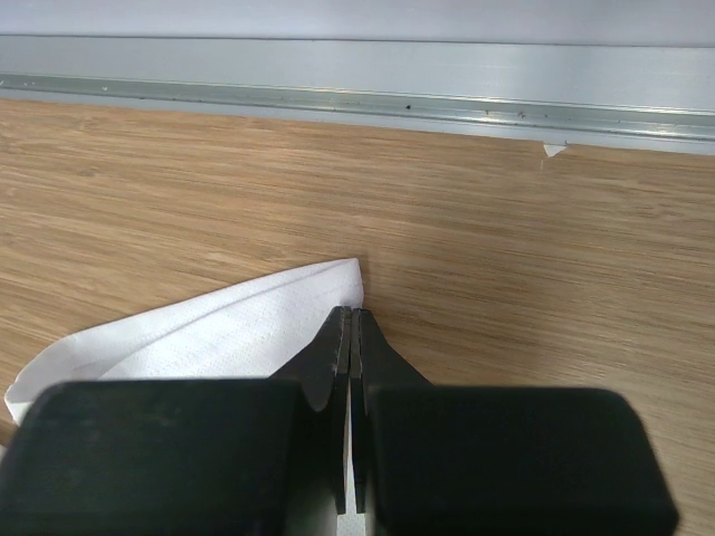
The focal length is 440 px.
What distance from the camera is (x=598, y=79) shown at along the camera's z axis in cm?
13.5

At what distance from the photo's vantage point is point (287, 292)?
0.16 m

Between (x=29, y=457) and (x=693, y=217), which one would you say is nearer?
(x=29, y=457)

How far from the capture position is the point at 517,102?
14.2cm

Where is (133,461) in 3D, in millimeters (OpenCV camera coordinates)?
(-16, 14, 31)

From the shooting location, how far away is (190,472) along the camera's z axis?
3.0 cm

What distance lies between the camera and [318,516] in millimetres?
64

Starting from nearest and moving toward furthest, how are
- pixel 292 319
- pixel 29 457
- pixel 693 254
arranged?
pixel 29 457
pixel 693 254
pixel 292 319

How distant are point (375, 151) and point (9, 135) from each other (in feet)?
0.62

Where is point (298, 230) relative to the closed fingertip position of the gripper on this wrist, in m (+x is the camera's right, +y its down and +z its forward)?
(-0.020, -0.032, 0.013)

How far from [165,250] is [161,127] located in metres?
0.05

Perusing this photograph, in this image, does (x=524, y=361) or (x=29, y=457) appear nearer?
(x=29, y=457)

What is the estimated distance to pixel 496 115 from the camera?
143 mm

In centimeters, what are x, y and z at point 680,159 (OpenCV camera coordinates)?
(9.3, -3.1, 12.5)

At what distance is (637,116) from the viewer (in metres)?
0.13

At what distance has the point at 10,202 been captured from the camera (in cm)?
21.3

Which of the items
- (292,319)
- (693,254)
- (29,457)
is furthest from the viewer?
(292,319)

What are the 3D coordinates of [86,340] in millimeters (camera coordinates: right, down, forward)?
(-118, 31, 188)

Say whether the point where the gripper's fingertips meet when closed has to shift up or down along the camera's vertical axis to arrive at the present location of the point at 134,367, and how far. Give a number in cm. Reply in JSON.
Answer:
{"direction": "down", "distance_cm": 2.4}

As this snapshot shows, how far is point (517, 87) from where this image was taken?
14.2cm

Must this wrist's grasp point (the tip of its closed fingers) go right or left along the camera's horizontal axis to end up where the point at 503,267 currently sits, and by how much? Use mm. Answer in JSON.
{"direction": "right", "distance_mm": 49}

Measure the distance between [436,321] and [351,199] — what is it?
0.170 ft

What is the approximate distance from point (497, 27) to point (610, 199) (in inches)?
2.77

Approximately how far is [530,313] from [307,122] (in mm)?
103

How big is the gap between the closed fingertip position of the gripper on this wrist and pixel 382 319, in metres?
0.01

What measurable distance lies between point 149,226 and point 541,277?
15.5 cm

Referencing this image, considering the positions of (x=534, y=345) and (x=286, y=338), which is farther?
(x=286, y=338)
